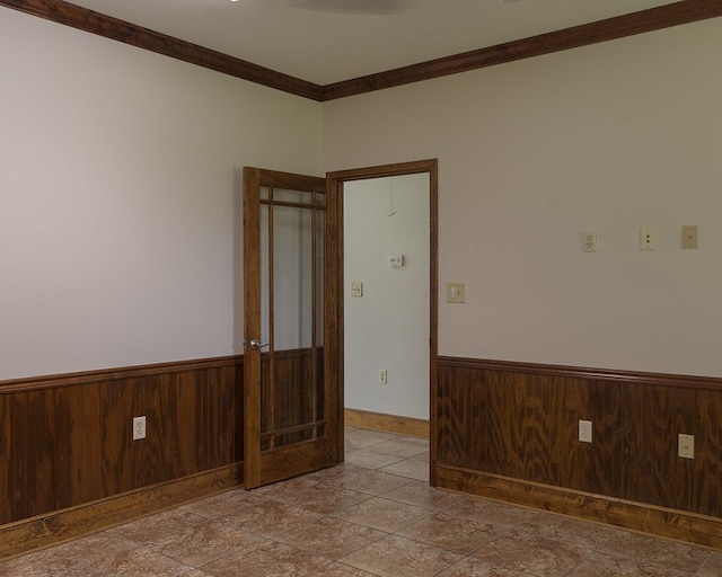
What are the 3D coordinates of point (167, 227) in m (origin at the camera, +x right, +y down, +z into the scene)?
(-1.11, -0.35, 3.76)

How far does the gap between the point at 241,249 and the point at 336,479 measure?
5.35 ft

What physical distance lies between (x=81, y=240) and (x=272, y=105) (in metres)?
1.66

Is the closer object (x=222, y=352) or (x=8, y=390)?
(x=8, y=390)

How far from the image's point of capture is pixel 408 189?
5.50 metres

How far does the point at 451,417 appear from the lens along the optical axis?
4.07 meters

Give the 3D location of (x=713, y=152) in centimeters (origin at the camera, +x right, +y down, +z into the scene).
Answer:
(171, -66, 319)

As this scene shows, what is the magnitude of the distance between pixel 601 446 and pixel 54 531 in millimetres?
2823

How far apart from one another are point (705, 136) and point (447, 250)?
1.54 metres

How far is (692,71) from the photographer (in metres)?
3.25

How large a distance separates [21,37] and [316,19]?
1427mm

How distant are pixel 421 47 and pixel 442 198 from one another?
0.91 m

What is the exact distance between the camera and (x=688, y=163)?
326 cm

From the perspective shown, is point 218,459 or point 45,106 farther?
point 218,459

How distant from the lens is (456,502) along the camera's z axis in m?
3.86

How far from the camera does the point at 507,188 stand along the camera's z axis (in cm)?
386

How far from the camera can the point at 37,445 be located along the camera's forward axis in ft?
10.3

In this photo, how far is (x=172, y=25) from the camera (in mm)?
3531

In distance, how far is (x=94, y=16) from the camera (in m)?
3.35

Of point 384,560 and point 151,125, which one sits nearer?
point 384,560

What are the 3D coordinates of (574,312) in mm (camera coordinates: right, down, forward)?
(1175, 133, 3611)
